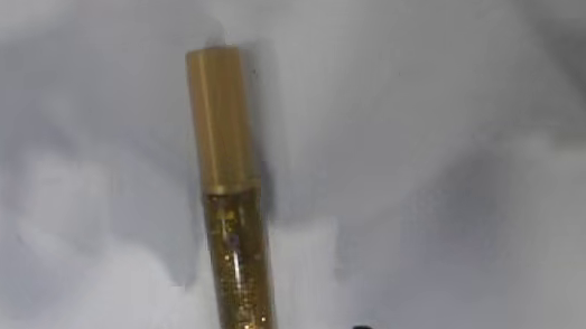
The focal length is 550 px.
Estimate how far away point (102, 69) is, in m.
0.130
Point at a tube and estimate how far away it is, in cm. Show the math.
Location: (230, 178)
Endpoints: (214, 277), (268, 271)
Size in the image = √((268 - 214)² + (277 - 271)²) = 54 px
Physical size ≈ 1.4 cm
Depth = focal length · physical size / size in the image = 550 · 1.4 / 54 = 14.3 cm
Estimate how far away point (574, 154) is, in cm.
14.0
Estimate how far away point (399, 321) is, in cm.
15.4
